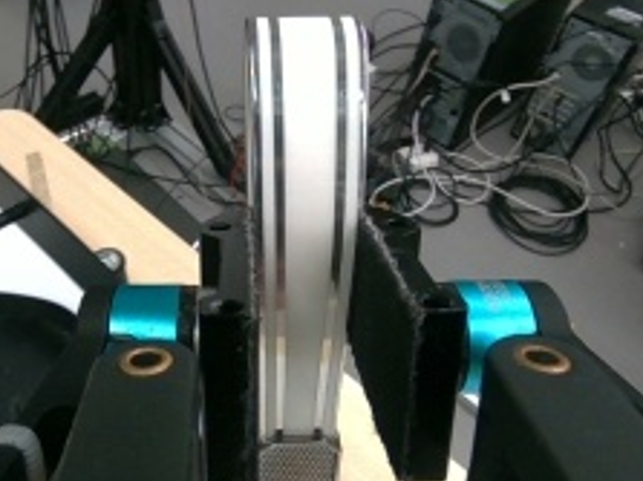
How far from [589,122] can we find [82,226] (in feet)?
4.217

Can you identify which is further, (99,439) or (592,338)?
(592,338)

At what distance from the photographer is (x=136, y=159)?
4.395 ft

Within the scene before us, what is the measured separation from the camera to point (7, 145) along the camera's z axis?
489 millimetres

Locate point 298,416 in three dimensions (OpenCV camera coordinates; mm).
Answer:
(-5, 34, 122)

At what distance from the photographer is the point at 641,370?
121.8cm

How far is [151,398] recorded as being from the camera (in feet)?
0.194

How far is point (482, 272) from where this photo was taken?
130.6 centimetres

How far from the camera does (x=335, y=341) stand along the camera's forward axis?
0.109 meters

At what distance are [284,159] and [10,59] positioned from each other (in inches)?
66.30

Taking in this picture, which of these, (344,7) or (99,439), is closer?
(99,439)

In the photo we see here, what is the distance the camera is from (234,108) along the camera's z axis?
1516mm

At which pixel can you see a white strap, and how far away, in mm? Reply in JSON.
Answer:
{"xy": [307, 182], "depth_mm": 95}

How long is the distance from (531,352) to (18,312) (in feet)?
1.161

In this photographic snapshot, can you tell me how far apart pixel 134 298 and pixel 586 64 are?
4.805ft

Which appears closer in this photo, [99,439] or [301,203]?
[99,439]

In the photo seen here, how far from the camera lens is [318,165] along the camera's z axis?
0.311 feet

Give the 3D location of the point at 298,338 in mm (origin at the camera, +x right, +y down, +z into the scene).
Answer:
(-4, 17, 107)
